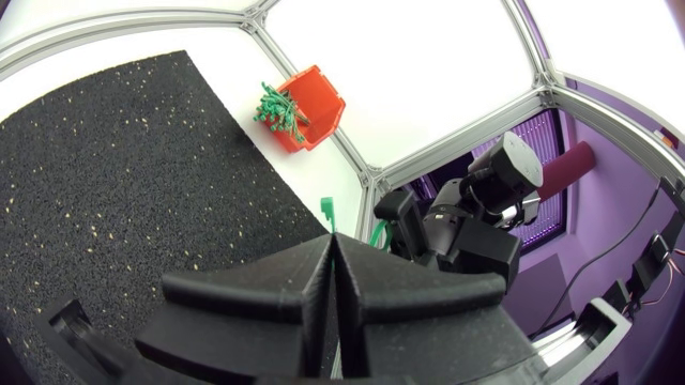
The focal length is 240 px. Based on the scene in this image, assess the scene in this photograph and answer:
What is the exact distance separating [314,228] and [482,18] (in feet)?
2.498

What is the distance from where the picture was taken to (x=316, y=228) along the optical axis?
1.584 ft

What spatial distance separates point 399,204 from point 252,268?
11.1cm

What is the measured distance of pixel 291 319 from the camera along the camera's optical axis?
0.034 m

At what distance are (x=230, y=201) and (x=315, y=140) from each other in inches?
9.41

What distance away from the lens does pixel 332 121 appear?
560mm

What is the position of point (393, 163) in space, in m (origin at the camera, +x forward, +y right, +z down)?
(0.828, 0.212, -0.040)

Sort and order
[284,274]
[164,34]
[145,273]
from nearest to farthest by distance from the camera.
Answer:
1. [284,274]
2. [145,273]
3. [164,34]

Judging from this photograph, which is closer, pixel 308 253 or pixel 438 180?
pixel 308 253

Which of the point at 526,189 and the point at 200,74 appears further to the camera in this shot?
the point at 200,74

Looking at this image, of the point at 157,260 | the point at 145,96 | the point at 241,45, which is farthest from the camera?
the point at 241,45

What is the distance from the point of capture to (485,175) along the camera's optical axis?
19.1 centimetres

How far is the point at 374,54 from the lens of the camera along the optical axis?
661 millimetres

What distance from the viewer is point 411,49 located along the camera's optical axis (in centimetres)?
63.0

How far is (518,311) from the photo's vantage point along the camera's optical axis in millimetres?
1972

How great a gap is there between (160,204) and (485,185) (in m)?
0.350

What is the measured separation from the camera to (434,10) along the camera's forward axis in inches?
21.62

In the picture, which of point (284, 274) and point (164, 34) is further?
point (164, 34)

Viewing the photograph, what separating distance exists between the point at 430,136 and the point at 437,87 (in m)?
0.168

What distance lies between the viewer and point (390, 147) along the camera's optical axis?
80.5 centimetres

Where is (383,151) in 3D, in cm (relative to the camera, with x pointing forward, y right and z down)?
(81.9, 17.6, -8.0)

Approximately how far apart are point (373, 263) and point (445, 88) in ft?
2.477

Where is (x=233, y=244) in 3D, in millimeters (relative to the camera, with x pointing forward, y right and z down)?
(305, -136, 96)
